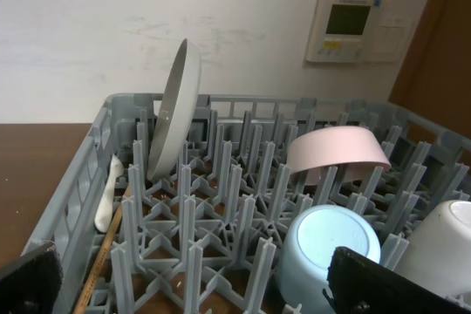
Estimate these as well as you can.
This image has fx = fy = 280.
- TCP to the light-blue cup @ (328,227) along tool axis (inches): 3.4
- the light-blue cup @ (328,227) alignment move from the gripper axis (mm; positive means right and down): (+93, +56)
